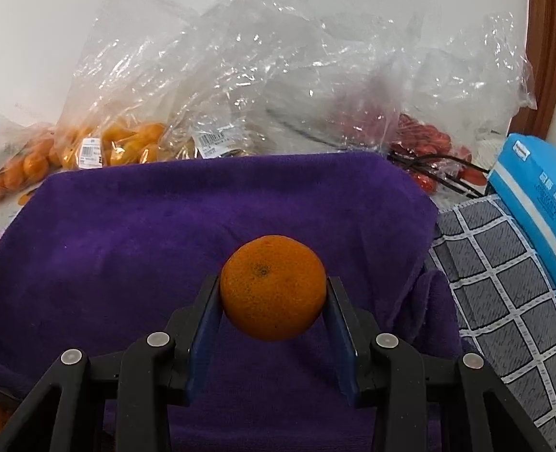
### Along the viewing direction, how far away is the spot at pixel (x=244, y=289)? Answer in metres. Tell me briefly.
0.101 m, roughly.

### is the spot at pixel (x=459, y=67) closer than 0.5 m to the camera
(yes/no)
yes

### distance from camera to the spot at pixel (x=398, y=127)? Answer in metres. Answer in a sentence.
It's 0.273 m away.

